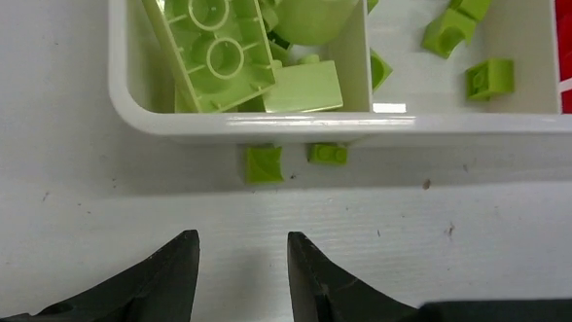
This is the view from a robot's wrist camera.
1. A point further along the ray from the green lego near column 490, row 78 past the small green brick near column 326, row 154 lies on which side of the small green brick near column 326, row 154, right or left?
left
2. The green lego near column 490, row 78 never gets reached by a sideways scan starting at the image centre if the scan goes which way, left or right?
left
